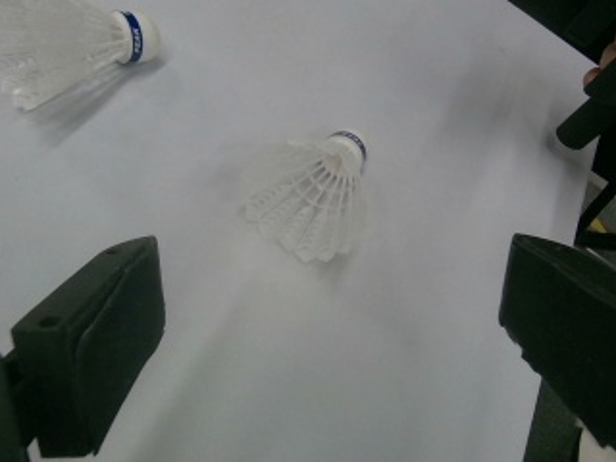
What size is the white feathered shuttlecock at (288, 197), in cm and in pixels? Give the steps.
Physical span ≈ 6.8 cm
Edges: (248, 199), (362, 195)
Span in pixels = √((362 - 248)² + (199 - 195)²) = 114 px
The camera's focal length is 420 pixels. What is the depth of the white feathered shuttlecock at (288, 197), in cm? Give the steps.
Depth = focal length × physical span / span in pixels = 420 × 6.8 / 114 = 25.1 cm
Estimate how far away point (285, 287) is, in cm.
20.7
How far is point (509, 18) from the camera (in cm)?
39.6
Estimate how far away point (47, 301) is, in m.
0.069
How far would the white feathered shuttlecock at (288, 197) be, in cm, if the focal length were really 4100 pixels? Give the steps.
Depth = focal length × physical span / span in pixels = 4100 × 6.8 / 114 = 244.6 cm
